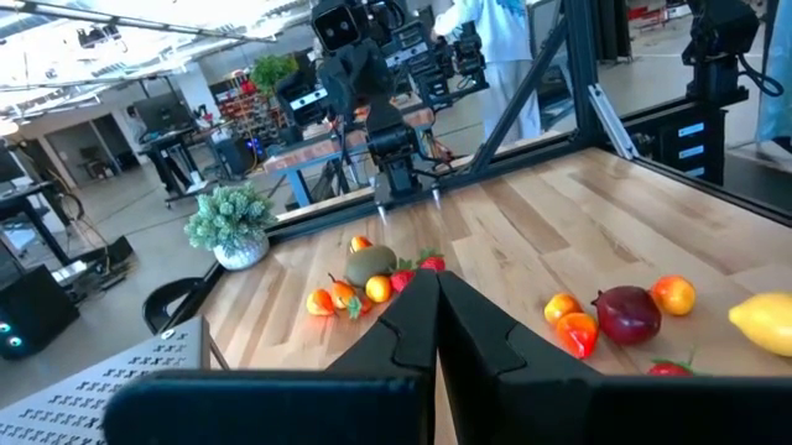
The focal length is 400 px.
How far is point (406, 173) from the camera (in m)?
0.766
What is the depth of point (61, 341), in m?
2.949
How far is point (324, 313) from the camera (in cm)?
50.7
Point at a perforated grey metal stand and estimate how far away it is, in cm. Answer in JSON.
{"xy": [53, 418], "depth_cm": 24.0}
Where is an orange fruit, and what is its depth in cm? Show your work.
Position in the image: (562, 304)
Edges: (544, 314), (576, 299)
Size in pixels = √((576 − 544)² + (314 − 299)²) = 35 px
Real size ≈ 3.1 cm
Depth = focal length × real size ÷ size in pixels = 400 × 3.1 ÷ 35 = 35.4 cm
